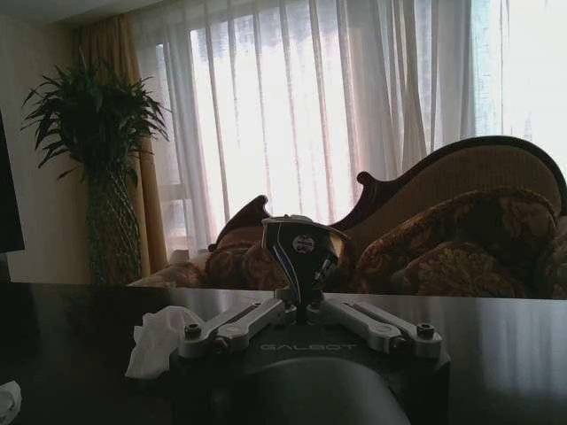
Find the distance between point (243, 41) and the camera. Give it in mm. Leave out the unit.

2387

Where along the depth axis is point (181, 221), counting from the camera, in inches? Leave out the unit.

108.4

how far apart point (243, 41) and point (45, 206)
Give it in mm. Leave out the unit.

1838

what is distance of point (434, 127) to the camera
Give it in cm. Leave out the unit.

205.9

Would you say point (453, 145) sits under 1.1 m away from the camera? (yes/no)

No

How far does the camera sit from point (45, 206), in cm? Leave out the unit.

248.0

